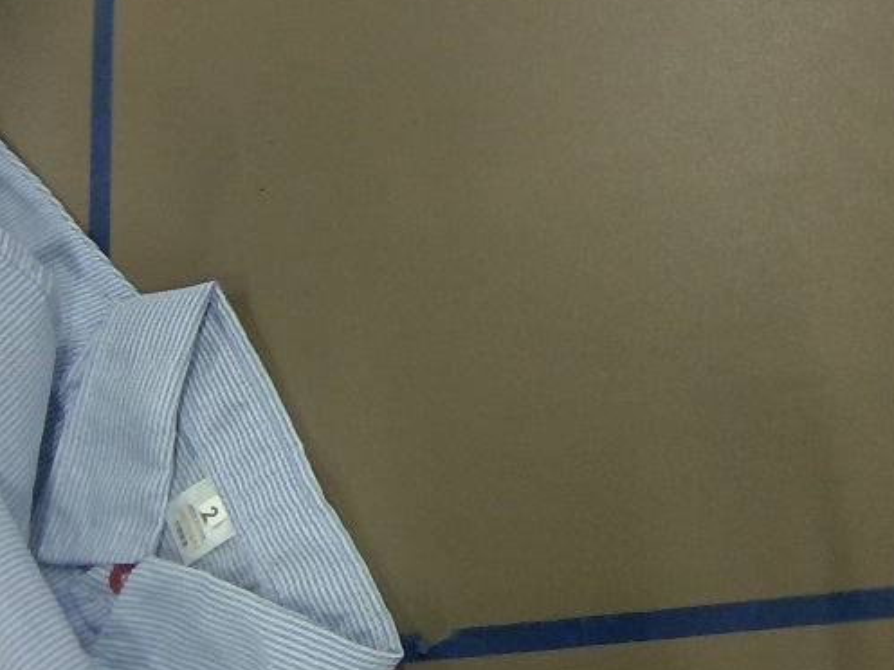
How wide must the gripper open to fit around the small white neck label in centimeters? 2.4 centimetres
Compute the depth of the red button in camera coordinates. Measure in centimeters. It's roughly 31.5 centimetres from the lens.
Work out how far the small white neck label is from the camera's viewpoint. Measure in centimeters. About 31.7 centimetres from the camera.
